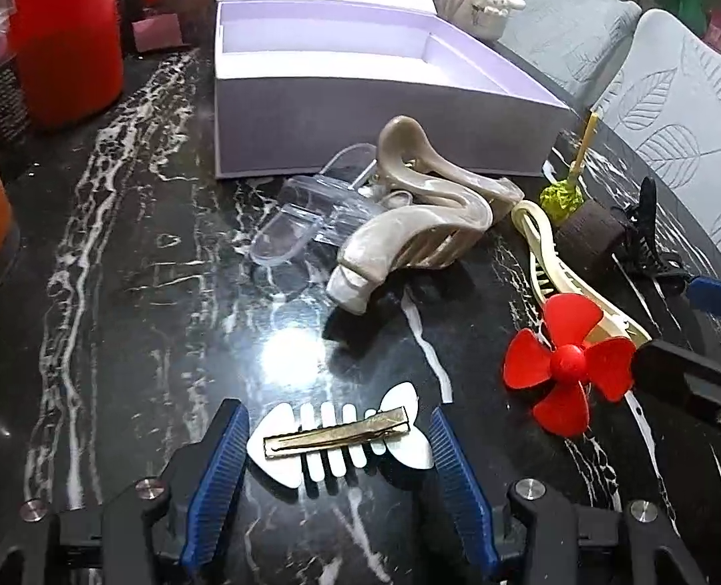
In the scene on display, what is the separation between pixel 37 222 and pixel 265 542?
7.58 inches

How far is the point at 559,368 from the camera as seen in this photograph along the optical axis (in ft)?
0.453

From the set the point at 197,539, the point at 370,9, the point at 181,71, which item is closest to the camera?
the point at 197,539

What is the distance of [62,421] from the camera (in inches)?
4.34

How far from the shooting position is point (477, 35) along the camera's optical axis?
54.6cm

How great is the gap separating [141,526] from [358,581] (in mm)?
71

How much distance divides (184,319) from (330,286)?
0.058 meters

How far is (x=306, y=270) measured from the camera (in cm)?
17.5

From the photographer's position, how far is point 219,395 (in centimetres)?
13.1

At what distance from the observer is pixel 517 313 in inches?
7.11

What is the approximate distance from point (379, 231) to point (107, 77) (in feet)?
0.838

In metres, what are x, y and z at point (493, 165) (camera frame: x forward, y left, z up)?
(0.252, -0.088, 0.084)

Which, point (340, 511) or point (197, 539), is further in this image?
point (340, 511)

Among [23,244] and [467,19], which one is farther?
[467,19]

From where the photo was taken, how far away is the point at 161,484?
0.073 m

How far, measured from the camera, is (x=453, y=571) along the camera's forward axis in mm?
106

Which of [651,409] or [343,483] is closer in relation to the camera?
[343,483]

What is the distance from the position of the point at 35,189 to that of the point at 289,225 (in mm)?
161

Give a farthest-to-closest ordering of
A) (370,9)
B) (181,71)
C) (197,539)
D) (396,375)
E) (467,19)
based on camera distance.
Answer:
1. (467,19)
2. (370,9)
3. (181,71)
4. (396,375)
5. (197,539)

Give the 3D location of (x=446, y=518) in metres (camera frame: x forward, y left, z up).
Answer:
(0.117, -0.029, -0.073)

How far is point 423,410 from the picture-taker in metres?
0.142

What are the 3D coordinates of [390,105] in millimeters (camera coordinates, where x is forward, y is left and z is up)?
(200, -17, 98)

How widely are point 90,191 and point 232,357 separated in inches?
5.42
